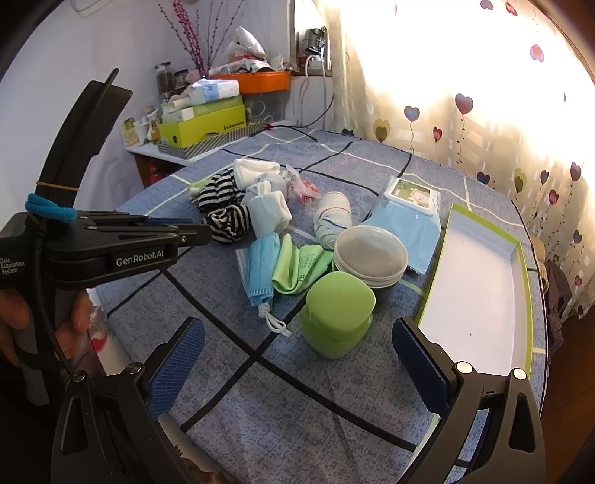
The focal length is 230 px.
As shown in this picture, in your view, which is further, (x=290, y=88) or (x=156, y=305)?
(x=290, y=88)

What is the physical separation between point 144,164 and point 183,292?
1067mm

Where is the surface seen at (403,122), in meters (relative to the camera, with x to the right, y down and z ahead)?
(0.300, -0.368, 0.519)

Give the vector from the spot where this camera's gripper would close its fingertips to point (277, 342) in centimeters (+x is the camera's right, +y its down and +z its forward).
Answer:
(-1.9, 4.4, 6.6)

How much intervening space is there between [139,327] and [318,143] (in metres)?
0.58

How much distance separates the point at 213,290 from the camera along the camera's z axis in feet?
0.77

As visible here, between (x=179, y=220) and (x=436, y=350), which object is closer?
(x=436, y=350)

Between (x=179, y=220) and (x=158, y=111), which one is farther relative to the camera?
(x=158, y=111)

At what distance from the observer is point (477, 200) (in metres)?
0.40

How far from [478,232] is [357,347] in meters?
0.30

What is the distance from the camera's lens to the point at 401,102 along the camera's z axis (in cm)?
49.1

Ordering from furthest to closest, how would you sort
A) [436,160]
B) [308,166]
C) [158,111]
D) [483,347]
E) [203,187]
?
[158,111]
[436,160]
[308,166]
[203,187]
[483,347]

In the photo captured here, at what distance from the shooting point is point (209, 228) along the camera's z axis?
18.8 centimetres

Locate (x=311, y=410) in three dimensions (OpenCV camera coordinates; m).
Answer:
(0.012, 0.125, 0.150)

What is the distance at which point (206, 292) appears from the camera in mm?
234

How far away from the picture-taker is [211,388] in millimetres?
160

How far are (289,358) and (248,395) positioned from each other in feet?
0.16

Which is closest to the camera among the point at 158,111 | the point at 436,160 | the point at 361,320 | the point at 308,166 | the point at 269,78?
the point at 361,320

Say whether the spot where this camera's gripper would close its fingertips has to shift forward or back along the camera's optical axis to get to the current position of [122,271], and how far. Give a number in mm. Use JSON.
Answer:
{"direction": "back", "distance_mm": 40}

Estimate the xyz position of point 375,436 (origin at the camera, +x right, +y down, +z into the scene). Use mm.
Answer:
(62, 145, 130)

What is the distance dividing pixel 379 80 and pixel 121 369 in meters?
0.82

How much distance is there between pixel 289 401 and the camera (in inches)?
6.15

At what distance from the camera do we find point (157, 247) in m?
0.11

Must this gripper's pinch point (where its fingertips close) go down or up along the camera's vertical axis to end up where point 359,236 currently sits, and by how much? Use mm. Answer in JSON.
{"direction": "up", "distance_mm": 53}

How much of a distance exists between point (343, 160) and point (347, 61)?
35.7 centimetres

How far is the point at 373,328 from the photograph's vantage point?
0.668 ft

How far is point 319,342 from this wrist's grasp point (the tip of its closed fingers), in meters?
0.05
